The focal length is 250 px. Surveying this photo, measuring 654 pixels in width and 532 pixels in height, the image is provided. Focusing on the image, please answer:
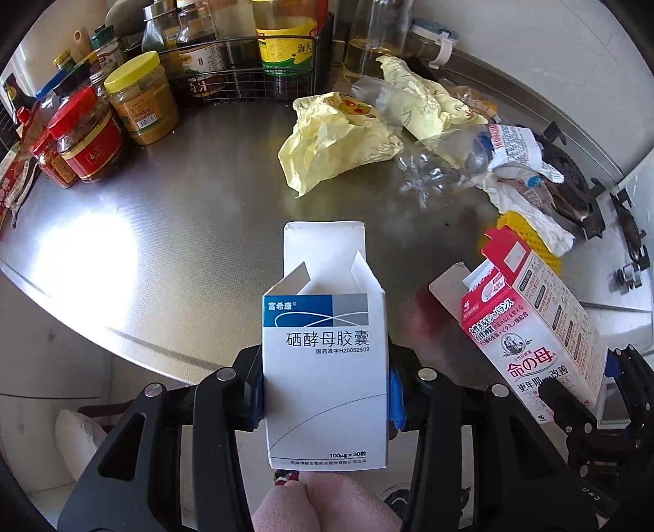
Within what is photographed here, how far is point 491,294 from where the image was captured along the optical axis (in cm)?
12.4

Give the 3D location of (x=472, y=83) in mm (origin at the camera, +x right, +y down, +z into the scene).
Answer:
(305, -376, 358)

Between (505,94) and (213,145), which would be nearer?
(213,145)

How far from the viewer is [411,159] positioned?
17.9 centimetres

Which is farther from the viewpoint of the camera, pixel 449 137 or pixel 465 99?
pixel 465 99

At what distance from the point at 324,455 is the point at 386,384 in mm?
35

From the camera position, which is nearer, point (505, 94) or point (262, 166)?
point (262, 166)

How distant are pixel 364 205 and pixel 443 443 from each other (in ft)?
0.64

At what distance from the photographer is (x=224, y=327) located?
17.1 centimetres

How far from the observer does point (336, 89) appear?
0.27 m

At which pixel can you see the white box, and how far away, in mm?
[325, 381], 77 mm

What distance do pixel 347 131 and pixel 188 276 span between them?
16.9cm

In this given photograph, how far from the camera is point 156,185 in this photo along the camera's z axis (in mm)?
211

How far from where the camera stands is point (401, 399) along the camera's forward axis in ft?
0.23

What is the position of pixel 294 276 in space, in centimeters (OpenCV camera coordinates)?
(-1.5, 0.6, 11.3)

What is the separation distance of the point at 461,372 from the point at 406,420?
0.475ft

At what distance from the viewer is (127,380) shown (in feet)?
2.57

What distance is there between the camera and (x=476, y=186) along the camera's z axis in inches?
9.15

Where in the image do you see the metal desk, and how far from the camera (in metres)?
(171,254), 0.187 metres
